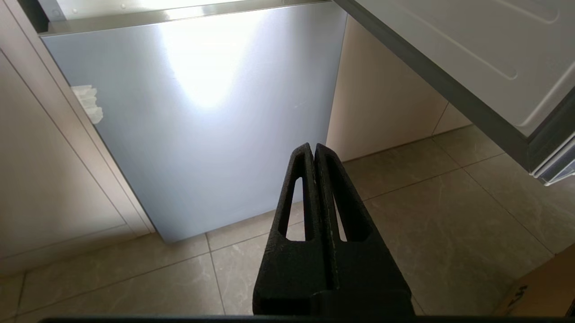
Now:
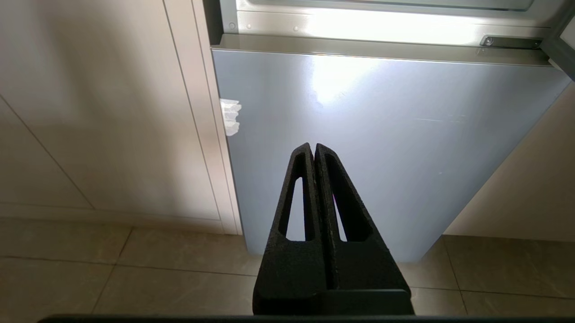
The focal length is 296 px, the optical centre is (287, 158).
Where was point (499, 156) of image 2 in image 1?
[331, 82]
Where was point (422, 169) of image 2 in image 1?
[282, 108]
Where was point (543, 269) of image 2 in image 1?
[403, 167]
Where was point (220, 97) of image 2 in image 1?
[69, 84]
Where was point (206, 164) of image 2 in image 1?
[87, 167]
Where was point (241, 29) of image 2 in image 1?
[67, 15]
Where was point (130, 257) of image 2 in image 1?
[33, 301]
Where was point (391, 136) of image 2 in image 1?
[244, 85]
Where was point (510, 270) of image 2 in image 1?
[383, 176]
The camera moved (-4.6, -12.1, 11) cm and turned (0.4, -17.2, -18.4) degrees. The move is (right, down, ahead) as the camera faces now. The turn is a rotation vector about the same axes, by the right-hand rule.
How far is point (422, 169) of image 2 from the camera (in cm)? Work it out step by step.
Same point in image 1: (282, 108)
Lens distortion: small
Without the rotation = (282, 108) rotated by (-0.4, 17.2, 18.4) degrees = (388, 123)
Parallax in y = 123 − 169 = -46 px
Pixels from centre = 123 − 158 = -35 px
Depth = (focal length × move down − pixels from centre × move ahead) / parallax = (296 × (-12.1) − (-35) × 11) / (-46) = (-3581.6 − (-385)) / (-46) = -3196.6 / (-46) = 69.5 cm
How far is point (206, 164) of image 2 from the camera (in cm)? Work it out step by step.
Same point in image 1: (87, 167)
Lens distortion: small
Without the rotation = (87, 167) rotated by (-0.4, 17.2, 18.4) degrees = (202, 126)
Parallax in y = 126 − 164 = -38 px
Pixels from centre = 126 − 158 = -32 px
Depth = (focal length × move down − pixels from centre × move ahead) / parallax = (296 × (-12.1) − (-32) × 11) / (-38) = (-3581.6 − (-352)) / (-38) = -3229.6 / (-38) = 85.0 cm
